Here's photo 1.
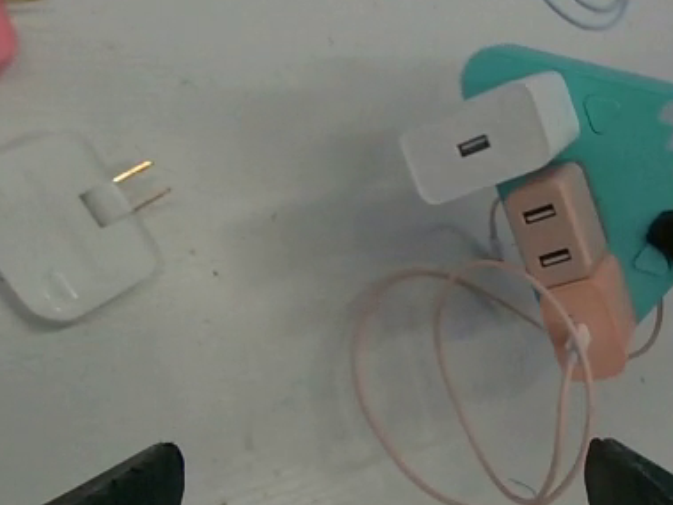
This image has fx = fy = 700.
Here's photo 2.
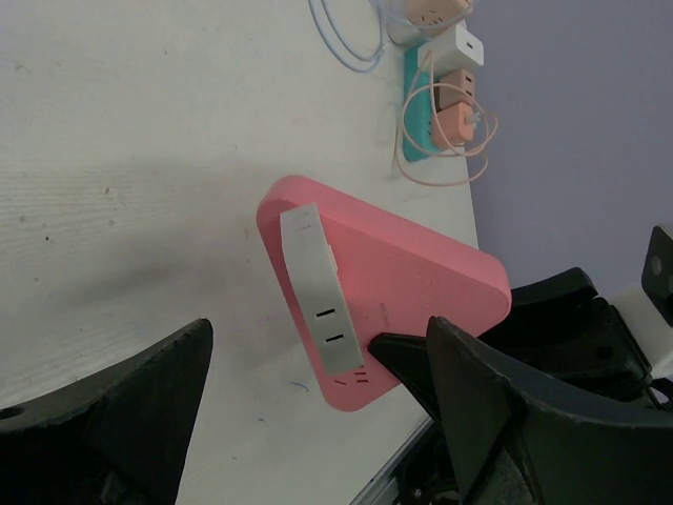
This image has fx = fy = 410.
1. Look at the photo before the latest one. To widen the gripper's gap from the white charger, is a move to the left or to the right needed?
Right.
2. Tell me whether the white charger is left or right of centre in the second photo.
Right.
